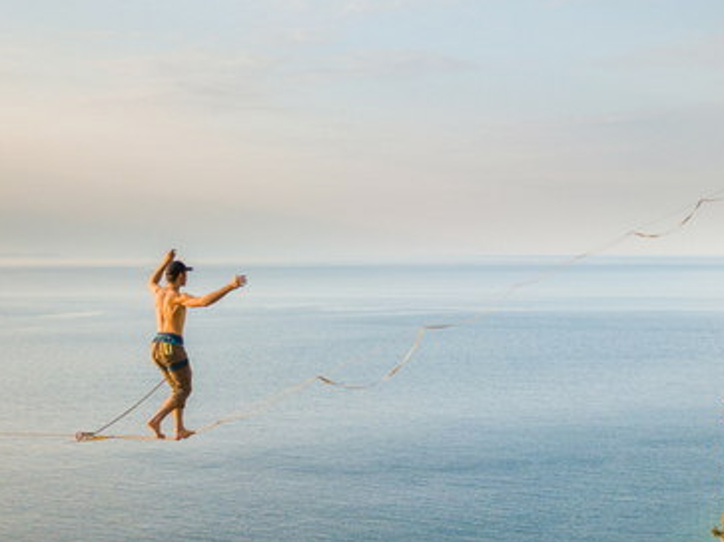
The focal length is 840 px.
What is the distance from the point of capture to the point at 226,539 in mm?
53838

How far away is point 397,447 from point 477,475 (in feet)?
39.5

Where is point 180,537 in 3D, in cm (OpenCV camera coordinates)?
(-1101, 1657, 5440)

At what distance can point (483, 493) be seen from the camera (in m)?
59.1

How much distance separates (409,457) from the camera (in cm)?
7044

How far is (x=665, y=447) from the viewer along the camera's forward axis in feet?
222

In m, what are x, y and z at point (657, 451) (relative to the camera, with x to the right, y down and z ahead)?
(24.45, 15.01, 66.75)

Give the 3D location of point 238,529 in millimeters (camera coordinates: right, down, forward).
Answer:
(-7680, 16561, 55502)

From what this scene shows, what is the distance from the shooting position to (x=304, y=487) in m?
63.3

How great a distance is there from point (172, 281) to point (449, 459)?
2243 inches

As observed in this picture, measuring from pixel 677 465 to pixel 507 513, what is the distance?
16863 mm

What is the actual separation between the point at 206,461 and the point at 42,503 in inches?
541

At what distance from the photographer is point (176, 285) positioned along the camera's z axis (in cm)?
1452

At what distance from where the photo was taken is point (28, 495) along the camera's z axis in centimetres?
6538

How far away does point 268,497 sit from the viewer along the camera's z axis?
6193 centimetres

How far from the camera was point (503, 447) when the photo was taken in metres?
71.1

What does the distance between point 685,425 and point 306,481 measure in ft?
116
